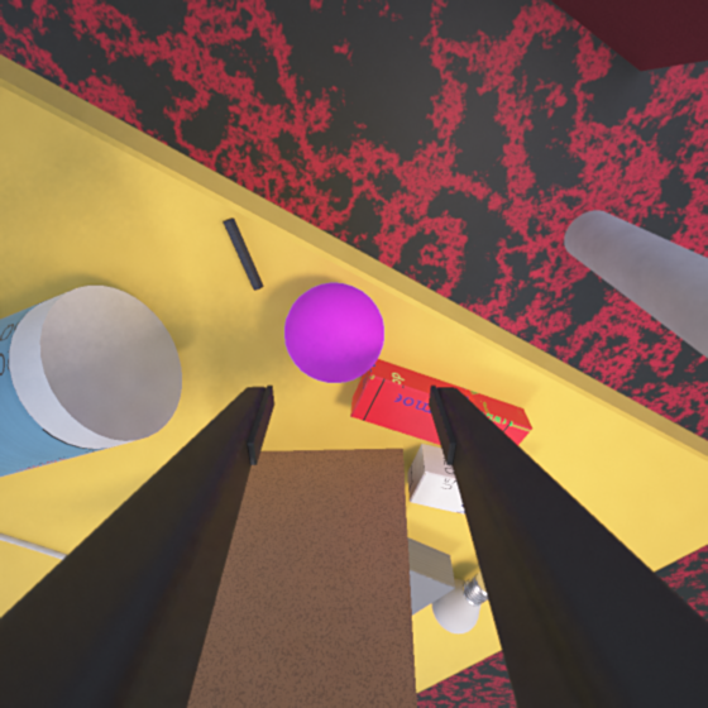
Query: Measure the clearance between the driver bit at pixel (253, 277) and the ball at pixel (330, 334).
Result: About 20mm.
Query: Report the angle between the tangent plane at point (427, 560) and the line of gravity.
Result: About 0 degrees.
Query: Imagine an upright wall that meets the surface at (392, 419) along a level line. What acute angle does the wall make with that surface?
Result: About 90 degrees.
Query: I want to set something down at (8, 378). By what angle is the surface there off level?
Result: About 33 degrees.
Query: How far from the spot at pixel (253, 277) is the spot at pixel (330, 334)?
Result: About 53mm.
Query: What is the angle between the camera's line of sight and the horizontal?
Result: About 57 degrees.
